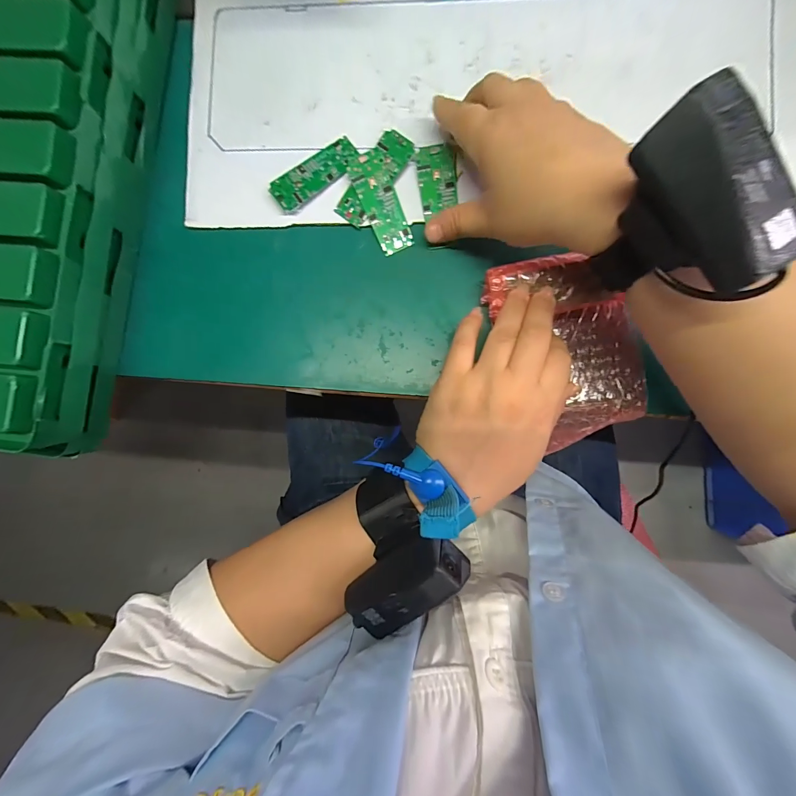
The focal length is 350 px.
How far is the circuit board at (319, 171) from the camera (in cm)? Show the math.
Edge pixels: (276, 202), (353, 145)
Actual span ≈ 7.4 cm
Span in pixels = √((353 − 276)² + (202 − 145)²) = 96 px
Distance = focal length × actual span ÷ span in pixels = 350 × 7.4 ÷ 96 = 27.0 cm
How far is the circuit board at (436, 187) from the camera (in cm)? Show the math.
Edge pixels: (430, 145), (440, 212)
Actual span ≈ 5.1 cm
Span in pixels = √((440 − 430)² + (212 − 145)²) = 68 px
Distance = focal length × actual span ÷ span in pixels = 350 × 5.1 ÷ 68 = 26.2 cm
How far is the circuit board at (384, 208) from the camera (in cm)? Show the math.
Edge pixels: (365, 153), (408, 247)
Actual span ≈ 7.9 cm
Span in pixels = √((408 − 365)² + (247 − 153)²) = 103 px
Distance = focal length × actual span ÷ span in pixels = 350 × 7.9 ÷ 103 = 26.8 cm
